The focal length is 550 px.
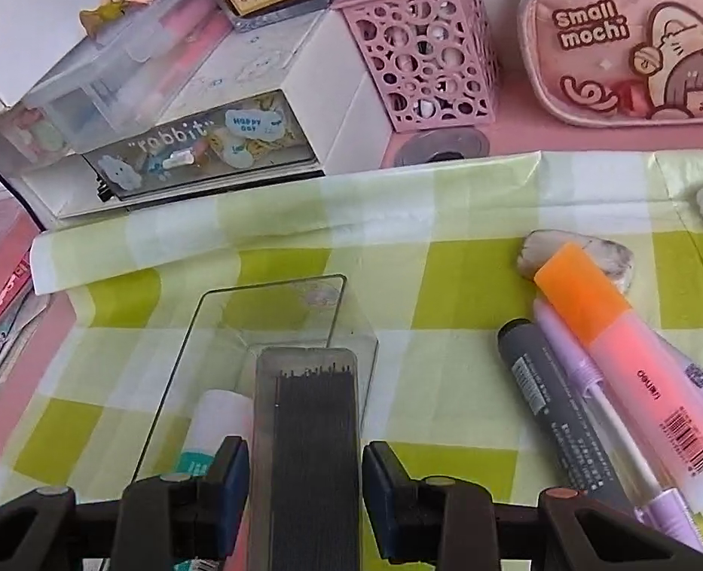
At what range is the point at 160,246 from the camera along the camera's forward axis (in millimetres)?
292

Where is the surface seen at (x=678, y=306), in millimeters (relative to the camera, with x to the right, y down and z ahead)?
(135, 7, 204)

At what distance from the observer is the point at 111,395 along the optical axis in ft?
0.953

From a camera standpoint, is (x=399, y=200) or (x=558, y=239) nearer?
(x=558, y=239)

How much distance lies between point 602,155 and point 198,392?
0.232 metres

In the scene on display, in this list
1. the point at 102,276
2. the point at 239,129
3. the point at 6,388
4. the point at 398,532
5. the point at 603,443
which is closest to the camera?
the point at 398,532

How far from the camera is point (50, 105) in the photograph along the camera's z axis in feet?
0.850

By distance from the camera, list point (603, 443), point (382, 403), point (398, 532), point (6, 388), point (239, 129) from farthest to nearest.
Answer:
point (6, 388)
point (239, 129)
point (382, 403)
point (603, 443)
point (398, 532)

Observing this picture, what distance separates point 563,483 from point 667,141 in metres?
0.194

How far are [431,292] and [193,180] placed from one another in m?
0.146

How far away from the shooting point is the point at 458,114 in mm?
327

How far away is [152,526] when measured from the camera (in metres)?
0.072

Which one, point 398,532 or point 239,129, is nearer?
point 398,532

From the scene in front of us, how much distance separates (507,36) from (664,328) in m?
0.225

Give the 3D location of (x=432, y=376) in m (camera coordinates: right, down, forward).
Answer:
(0.034, 0.037, 0.228)

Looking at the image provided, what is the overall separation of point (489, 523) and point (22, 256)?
0.627 meters

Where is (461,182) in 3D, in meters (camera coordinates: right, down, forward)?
(0.055, -0.051, 0.274)

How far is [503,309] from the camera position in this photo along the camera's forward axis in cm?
23.7

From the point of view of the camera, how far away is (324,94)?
274mm

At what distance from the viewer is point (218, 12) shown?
12.20 inches

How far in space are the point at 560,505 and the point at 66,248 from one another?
29.9 cm

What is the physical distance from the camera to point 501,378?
0.707 ft

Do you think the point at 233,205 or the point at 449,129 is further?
the point at 449,129
